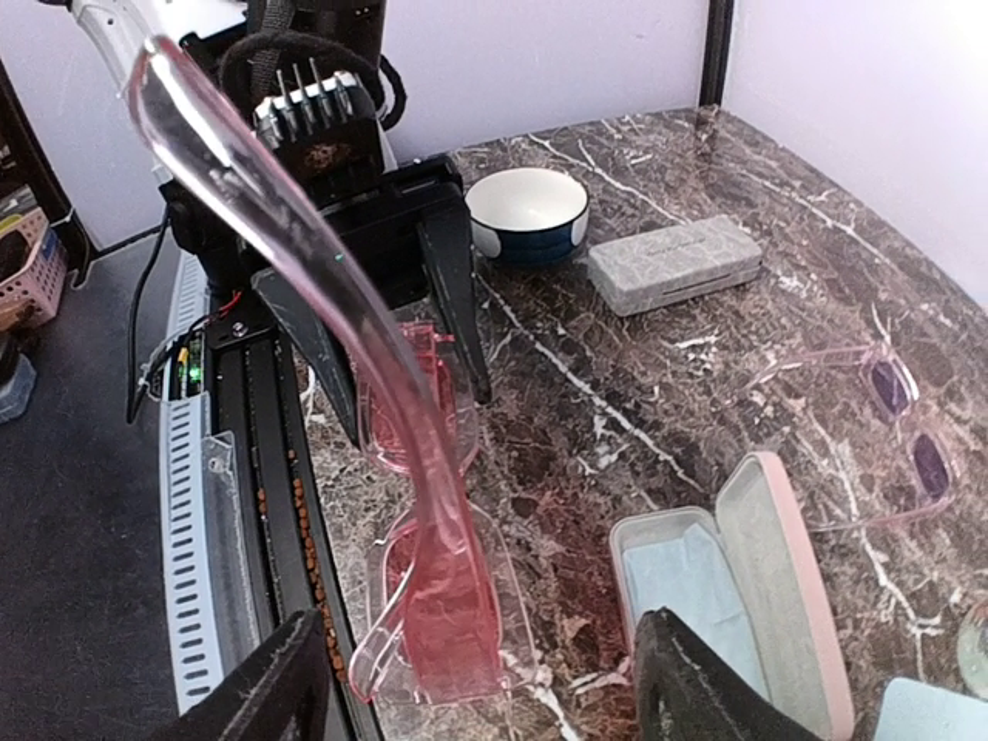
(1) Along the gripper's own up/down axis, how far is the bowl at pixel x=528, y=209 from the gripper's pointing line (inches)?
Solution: Move 1 inch up.
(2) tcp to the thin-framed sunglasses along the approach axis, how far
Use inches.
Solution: That'd be 8 inches.
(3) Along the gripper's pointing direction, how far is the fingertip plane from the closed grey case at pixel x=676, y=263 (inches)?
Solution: Approx. 14 inches.
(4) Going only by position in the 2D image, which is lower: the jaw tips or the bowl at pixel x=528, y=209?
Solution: The jaw tips are lower in the 2D image.
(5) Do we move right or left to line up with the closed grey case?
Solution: That's right.
